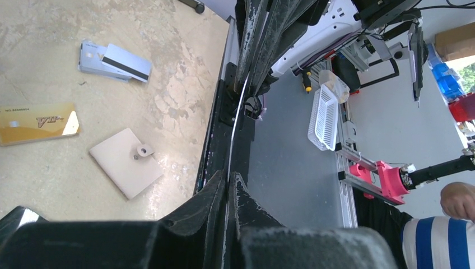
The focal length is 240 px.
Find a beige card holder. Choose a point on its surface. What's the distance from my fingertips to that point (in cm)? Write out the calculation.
Where the fingertips would meet: pixel (228, 176), depth ≈ 14.8 cm
Beige card holder: pixel (121, 154), depth ≈ 41.0 cm
Forward = object depth − fingertip depth = 41.0 − 14.8 = 26.2 cm
Right of the fingertips ≈ -19.7 cm
Down from the fingertips ≈ 0.6 cm
Distance = √(forward² + right² + down²) = √(26.2² + (-19.7)² + 0.6²) = 32.8 cm
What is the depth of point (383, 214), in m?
0.988
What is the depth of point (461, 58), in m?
2.395
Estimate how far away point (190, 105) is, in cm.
55.7
